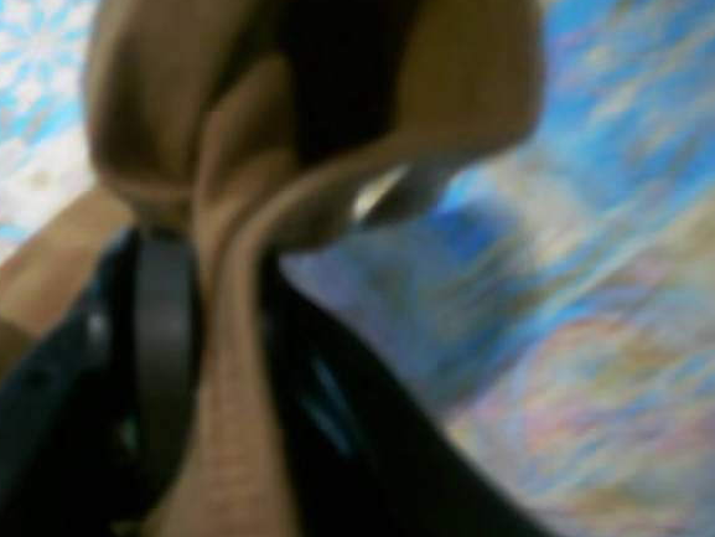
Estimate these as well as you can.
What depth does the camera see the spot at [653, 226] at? Roughly 293 mm.
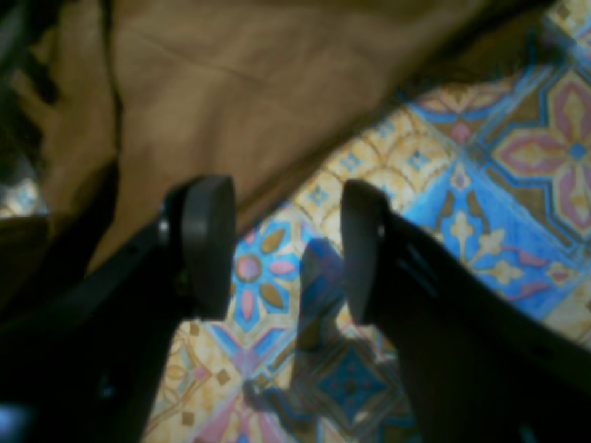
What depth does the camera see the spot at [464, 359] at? Roughly 64 mm.
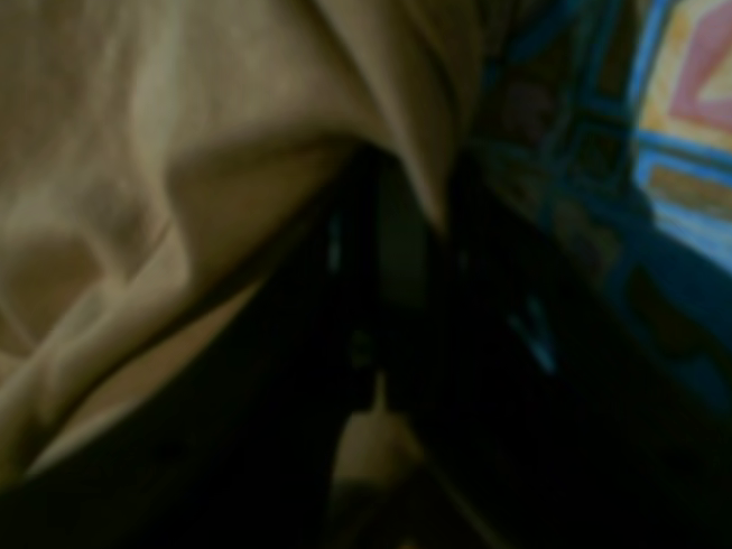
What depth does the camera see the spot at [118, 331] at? Roughly 134 mm.
